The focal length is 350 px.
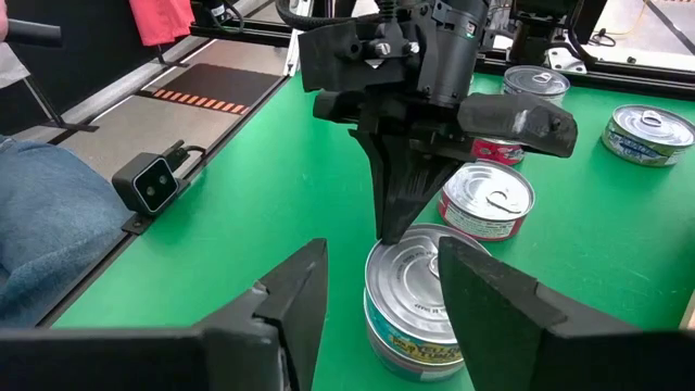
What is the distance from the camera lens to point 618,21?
10.278 ft

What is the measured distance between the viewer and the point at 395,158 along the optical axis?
22.3 centimetres

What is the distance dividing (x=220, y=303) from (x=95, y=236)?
16.5 centimetres

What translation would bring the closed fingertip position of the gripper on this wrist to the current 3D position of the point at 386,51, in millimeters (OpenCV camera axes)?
(9, -87, 59)

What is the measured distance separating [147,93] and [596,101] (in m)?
2.52

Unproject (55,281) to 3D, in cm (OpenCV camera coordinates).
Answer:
(-26.3, 7.9, 31.8)

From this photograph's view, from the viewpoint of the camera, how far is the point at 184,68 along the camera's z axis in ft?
8.57

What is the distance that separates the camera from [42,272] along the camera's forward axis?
32.7 cm

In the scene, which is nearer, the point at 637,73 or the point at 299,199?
the point at 299,199

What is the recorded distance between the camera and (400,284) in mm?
219

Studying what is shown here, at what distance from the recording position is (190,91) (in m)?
2.34

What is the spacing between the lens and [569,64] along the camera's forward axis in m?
0.56

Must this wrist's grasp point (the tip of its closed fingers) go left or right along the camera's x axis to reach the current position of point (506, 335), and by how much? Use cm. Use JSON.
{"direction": "right", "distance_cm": 2.1}

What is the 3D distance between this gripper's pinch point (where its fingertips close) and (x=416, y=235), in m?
0.14

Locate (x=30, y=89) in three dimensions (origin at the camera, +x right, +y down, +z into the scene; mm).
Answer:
(-1641, -547, 1832)

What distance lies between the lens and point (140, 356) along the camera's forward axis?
35 mm

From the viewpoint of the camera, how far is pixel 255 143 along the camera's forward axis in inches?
17.68

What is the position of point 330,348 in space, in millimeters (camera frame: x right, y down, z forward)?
(-11, 114, 261)

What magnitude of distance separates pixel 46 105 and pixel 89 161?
1.552 ft

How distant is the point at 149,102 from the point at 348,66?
2.47m

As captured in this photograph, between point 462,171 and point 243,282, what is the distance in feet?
0.77

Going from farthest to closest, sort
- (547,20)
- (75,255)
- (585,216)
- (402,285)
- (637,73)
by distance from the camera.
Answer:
(637,73) → (547,20) → (585,216) → (75,255) → (402,285)

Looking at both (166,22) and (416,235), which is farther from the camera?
(166,22)

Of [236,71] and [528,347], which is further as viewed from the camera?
[236,71]

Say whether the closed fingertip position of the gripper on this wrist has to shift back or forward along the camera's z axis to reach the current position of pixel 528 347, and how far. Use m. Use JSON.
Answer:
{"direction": "back", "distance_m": 0.047}

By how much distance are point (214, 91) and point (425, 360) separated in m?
2.45

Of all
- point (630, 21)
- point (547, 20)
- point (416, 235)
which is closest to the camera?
point (416, 235)
